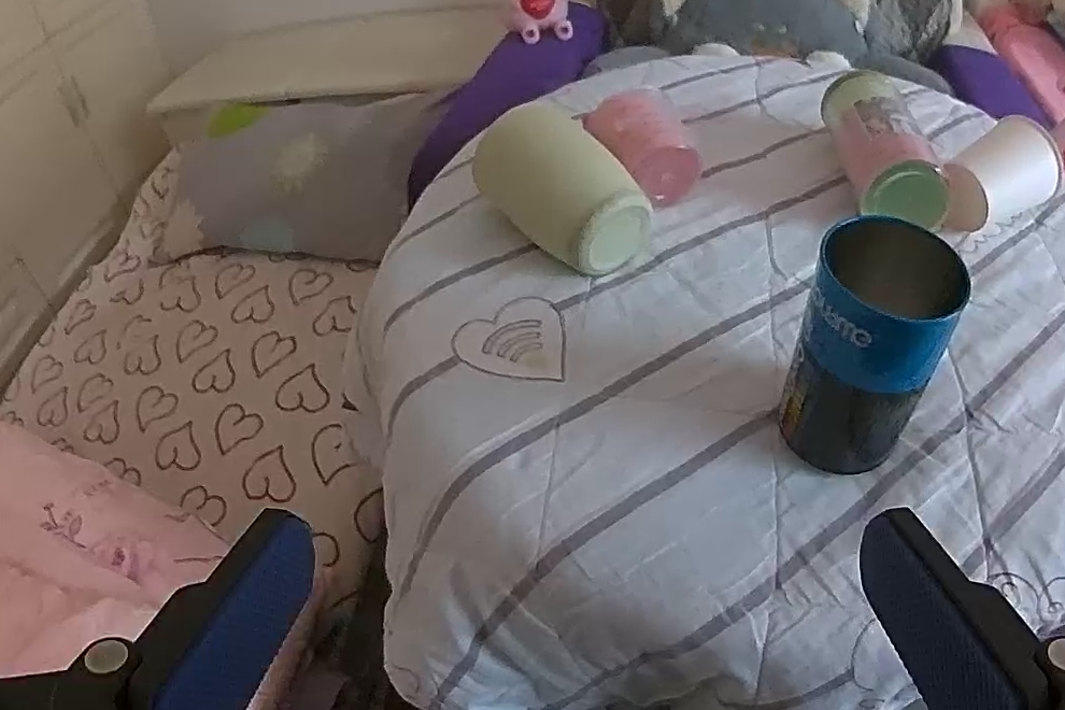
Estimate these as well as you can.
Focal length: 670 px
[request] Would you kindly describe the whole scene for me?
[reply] Several cups and cup-like containers rest on a rounded surface covered with a white cloth that has grey stripes; most lie on their sides, while a blue and black one stands upright. To the left are a heart-patterned fabric and a grey pillow, and some plush toys can be seen at the back. Two blue and black gripper fingers reach in from the bottom of the view.
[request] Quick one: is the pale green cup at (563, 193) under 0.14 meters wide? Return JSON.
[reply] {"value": true}
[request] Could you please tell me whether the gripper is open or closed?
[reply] It is open.
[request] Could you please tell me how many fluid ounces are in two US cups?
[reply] Two US cups equal 16 US fluid ounces.
